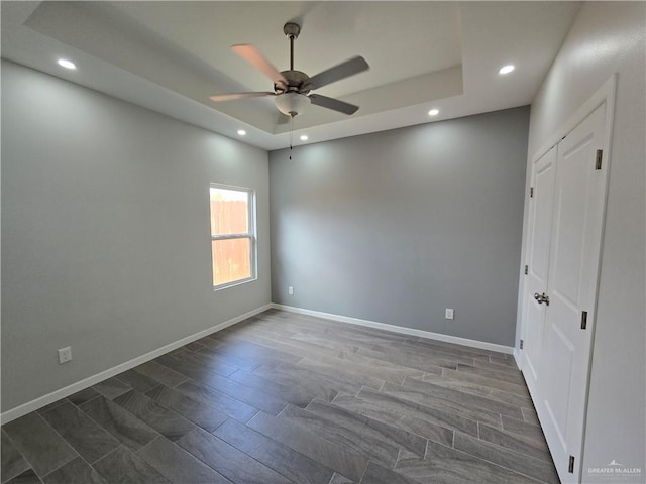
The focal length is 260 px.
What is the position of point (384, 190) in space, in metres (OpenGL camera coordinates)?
(0.81, 0.69, -3.41)

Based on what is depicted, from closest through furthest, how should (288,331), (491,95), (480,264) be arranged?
(491,95)
(480,264)
(288,331)

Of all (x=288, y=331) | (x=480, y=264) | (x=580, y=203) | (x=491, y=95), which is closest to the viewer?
(x=580, y=203)

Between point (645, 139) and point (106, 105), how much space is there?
11.6ft

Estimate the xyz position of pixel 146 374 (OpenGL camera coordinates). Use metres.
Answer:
(-1.71, -1.29, -2.51)

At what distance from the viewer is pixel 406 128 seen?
322 cm

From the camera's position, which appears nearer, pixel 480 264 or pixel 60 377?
pixel 60 377

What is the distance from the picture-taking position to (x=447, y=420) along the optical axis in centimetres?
192

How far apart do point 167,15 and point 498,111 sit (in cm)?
312

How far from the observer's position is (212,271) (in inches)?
136

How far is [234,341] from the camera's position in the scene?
3209mm

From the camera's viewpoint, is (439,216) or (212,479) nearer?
(212,479)

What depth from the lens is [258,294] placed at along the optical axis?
13.9 ft

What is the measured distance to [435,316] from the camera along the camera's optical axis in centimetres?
321

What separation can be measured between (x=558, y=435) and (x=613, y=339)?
916mm

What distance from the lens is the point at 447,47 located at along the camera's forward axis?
7.14 feet

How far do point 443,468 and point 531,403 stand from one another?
1.09 meters

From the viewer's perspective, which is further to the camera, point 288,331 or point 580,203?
point 288,331

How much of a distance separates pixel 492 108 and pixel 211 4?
270 cm

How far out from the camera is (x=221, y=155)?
345 cm

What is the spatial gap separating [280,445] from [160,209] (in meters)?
2.51

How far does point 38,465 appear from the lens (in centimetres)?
157

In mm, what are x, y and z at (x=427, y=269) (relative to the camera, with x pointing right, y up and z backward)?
(1302, -346, -3215)
